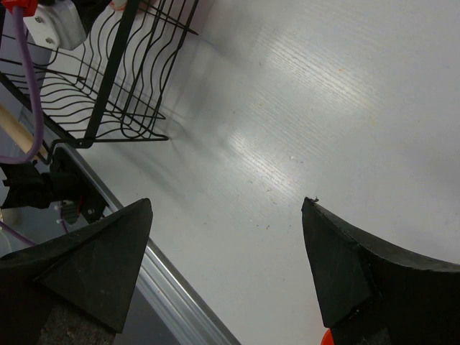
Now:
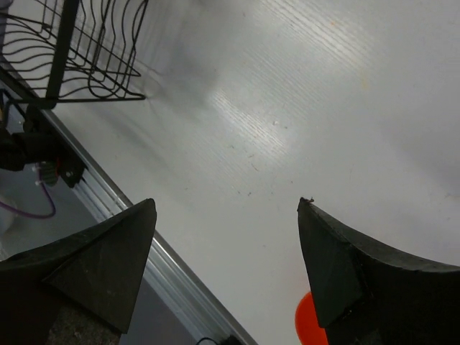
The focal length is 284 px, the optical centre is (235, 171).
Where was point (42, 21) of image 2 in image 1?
[78, 74]
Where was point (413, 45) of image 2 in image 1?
[415, 86]
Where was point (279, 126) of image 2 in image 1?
[295, 161]
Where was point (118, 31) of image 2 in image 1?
[146, 82]
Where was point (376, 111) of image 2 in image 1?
[386, 144]
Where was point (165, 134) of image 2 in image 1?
[186, 172]
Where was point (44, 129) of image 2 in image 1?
[70, 170]
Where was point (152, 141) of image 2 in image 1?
[173, 178]
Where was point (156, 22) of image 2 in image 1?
[180, 72]
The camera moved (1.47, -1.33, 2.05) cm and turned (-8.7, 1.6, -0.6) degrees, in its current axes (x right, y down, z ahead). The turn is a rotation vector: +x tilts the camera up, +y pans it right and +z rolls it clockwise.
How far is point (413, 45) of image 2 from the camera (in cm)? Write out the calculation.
Match in image 1: (415, 86)
Lens distortion: small
With the camera's turn undone = (415, 86) rotated by (8.7, -1.6, 0.6) degrees = (415, 40)
Disparity in y = 40 - 45 = -5 px, too small to triangulate
Depth ~ 26.7 cm
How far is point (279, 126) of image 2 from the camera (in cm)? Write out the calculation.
Match in image 1: (295, 161)
Lens distortion: small
With the camera's turn undone = (295, 161) rotated by (8.7, -1.6, 0.6) degrees = (288, 118)
Disparity in x = 288 - 279 = 9 px, too small to triangulate
Depth ~ 34.7 cm
